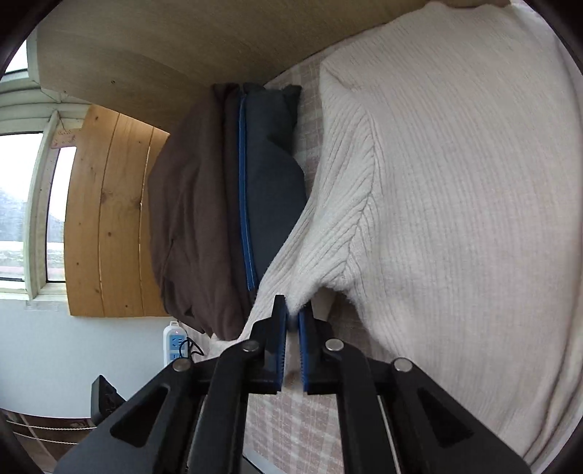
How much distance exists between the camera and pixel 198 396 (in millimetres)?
63

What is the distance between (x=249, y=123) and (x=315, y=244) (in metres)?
0.132

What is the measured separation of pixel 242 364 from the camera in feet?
0.224

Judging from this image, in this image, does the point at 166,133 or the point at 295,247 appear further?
the point at 166,133

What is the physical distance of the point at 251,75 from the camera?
22.4cm

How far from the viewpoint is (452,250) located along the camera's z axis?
0.099 metres

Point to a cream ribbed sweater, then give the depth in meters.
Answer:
(455,175), 0.096 meters

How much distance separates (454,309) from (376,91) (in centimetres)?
15.0

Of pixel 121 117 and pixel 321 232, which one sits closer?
pixel 321 232

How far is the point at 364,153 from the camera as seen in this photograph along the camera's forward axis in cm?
12.4

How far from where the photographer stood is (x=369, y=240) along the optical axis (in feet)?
0.393

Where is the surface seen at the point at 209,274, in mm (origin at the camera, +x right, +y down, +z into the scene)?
(-72, 29, 182)

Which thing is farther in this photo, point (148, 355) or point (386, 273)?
point (148, 355)

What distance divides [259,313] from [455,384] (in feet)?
0.461

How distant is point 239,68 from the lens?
21.1cm

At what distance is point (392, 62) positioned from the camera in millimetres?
113

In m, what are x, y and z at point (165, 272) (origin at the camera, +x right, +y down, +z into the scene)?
(-0.173, 0.043, 0.265)

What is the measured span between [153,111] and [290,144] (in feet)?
0.982
